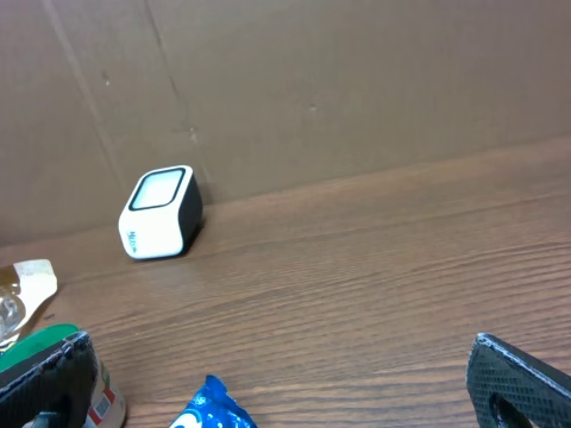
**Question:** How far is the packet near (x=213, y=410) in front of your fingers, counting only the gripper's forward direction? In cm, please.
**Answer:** 10.4 cm.

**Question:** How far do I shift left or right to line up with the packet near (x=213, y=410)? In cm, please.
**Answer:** 4.4 cm to the left.

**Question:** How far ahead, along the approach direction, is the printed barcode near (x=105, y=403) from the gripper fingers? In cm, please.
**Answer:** 12.7 cm.

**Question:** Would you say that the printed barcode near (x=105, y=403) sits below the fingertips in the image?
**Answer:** Yes.

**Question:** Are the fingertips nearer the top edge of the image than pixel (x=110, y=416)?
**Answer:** Yes.

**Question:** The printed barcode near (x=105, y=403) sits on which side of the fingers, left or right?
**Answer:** Left.

